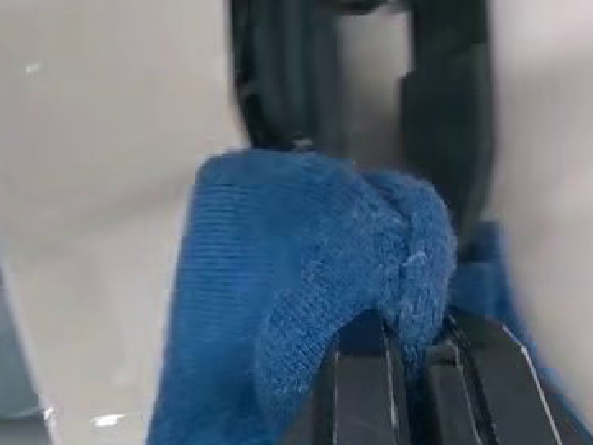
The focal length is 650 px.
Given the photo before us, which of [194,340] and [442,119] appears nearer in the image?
[194,340]

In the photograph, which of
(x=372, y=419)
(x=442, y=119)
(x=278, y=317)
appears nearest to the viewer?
(x=372, y=419)

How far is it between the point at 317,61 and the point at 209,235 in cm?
4.8

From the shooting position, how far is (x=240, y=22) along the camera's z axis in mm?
142

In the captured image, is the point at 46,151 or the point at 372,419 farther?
the point at 46,151

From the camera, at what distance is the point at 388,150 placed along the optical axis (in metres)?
0.170

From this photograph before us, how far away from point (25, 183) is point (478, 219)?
0.119 m

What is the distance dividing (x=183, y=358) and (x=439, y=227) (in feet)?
0.163

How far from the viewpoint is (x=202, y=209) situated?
0.376ft

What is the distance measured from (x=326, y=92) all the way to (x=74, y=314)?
0.285ft

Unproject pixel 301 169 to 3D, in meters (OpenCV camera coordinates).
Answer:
(0.001, -0.009, 0.107)

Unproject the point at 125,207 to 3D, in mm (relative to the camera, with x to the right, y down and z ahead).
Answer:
(-45, -4, 176)

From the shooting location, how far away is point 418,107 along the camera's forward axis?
6.52 inches

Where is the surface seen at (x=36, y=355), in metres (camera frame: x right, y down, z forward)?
(-0.065, 0.034, 0.167)

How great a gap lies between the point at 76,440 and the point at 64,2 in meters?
0.120

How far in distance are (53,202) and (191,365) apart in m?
0.085

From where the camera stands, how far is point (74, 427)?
16.3 centimetres

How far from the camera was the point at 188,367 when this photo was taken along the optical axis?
112mm

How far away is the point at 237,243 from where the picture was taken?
11.0 cm

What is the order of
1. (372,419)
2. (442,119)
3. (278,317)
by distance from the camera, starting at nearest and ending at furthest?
(372,419), (278,317), (442,119)

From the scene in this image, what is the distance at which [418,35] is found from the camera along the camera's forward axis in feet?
0.546

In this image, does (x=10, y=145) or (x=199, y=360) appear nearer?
(x=199, y=360)

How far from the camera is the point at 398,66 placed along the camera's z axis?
176 mm
